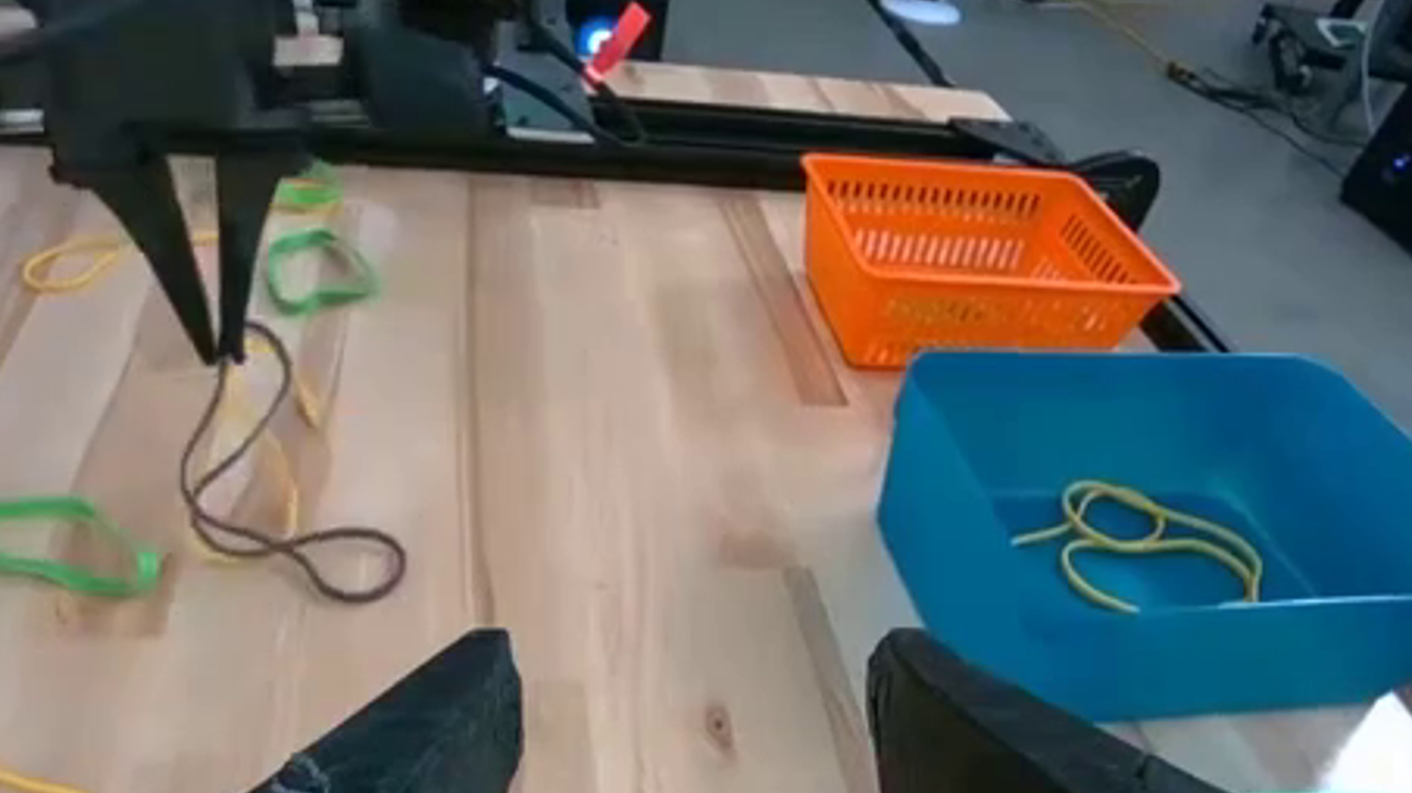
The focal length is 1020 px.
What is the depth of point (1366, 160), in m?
2.872
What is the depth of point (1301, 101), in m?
3.402
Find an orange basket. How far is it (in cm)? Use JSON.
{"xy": [1026, 245], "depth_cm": 54.0}
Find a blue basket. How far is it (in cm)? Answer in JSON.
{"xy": [1247, 438], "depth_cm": 41.4}
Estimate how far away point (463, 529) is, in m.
0.365
